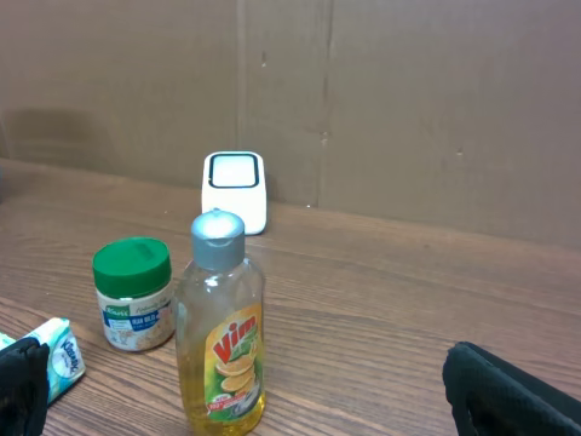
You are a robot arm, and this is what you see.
Q1. Can you tell how far the spot at pixel (518, 304) is from the camera (cm)?
A1. 43.9 cm.

Q2. How far does the camera sit from the spot at pixel (253, 99) (cm)?
A2. 62.8 cm.

Q3. Can you tell me whether the spot at pixel (115, 302) or the spot at pixel (542, 281) is closer to the camera?
A3. The spot at pixel (115, 302).

Q4. How much farther away does the spot at pixel (40, 52) sit than the spot at pixel (433, 56) (cm)?
A4. 21.8 cm.

Q5. What depth would a depth sensor at the camera report for the spot at pixel (511, 320) (cm)?
A5. 41.5 cm.

Q6. How far apart, point to point, are the spot at pixel (40, 52) and the spot at pixel (518, 304) (cm)?
A6. 91.1 cm.

Q7. what is distance between the spot at pixel (253, 99) and the spot at pixel (115, 302)
(in cm)
A7. 41.6 cm.

Q8. Give me the direct distance from the spot at pixel (511, 320) to the spot at pixel (433, 56). (in cm)
A8. 33.5 cm.

